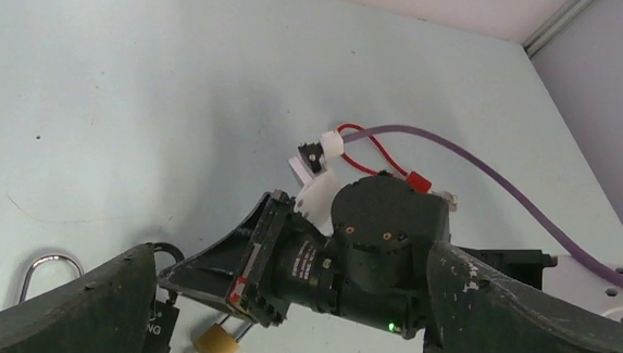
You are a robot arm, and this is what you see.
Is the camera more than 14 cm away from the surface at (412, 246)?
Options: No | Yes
Yes
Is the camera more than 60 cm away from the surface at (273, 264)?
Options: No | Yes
No
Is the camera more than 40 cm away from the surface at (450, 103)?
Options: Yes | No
Yes
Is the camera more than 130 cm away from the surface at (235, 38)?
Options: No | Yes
No
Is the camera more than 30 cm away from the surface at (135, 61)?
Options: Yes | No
Yes
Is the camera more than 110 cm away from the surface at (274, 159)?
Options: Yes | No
No
